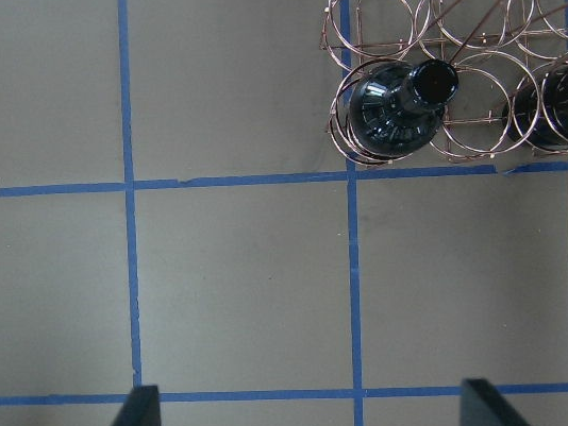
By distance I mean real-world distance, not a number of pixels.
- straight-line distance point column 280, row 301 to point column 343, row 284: 7.1 centimetres
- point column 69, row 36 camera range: 53.5 centimetres
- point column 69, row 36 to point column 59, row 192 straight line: 17.3 centimetres
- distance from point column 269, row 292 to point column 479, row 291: 22.7 centimetres
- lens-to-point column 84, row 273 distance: 54.6 centimetres
